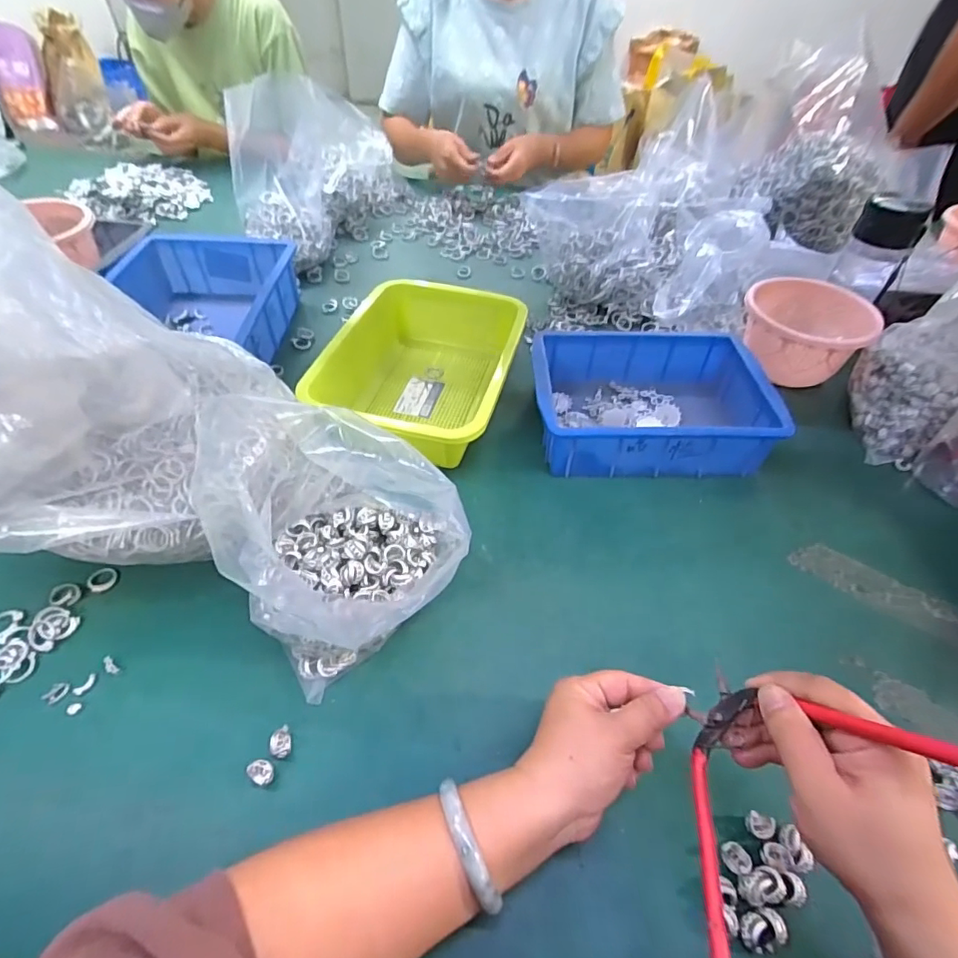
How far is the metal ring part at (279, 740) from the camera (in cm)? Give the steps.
Edges: (282, 726), (282, 760)
Actual size ≈ 2.4 cm
Size in the image = 760 - 726 = 34 px
Focal length ≈ 530 px
Depth = focal length * actual size / size in the image = 530 * 2.4 / 34 = 37.4 cm
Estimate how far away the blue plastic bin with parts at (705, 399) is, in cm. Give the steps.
Edges: (536, 404), (786, 404)
Actual size ≈ 27.8 cm
Size in the image = 786 - 536 = 250 px
Depth = focal length * actual size / size in the image = 530 * 27.8 / 250 = 58.9 cm
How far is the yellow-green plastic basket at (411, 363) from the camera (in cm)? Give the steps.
Edges: (324, 347), (488, 424)
Actual size ≈ 21.0 cm
Size in the image = sqrt((488 - 324)^2 + (424 - 347)^2) = 181 px
Depth = focal length * actual size / size in the image = 530 * 21.0 / 181 = 61.5 cm
